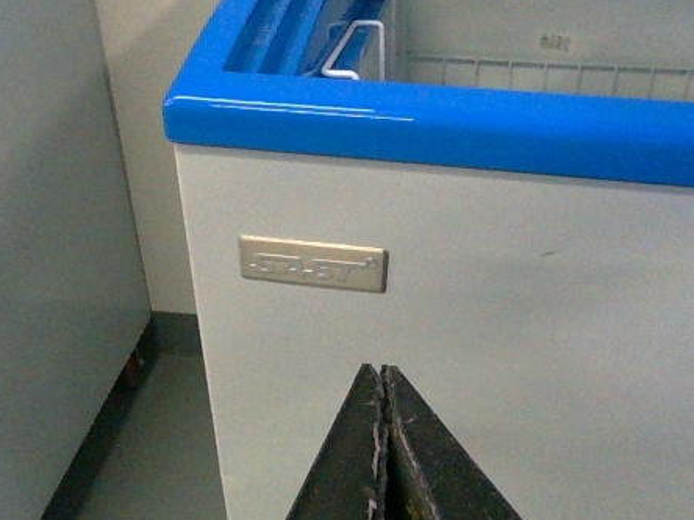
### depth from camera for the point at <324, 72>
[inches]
14.1in from the camera.

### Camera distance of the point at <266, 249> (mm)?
Around 293mm.

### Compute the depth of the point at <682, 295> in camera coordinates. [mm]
277mm.

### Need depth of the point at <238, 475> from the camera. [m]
It's 0.396m away.

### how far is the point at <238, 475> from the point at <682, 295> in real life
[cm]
The distance is about 27.5cm.

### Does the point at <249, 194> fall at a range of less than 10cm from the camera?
No

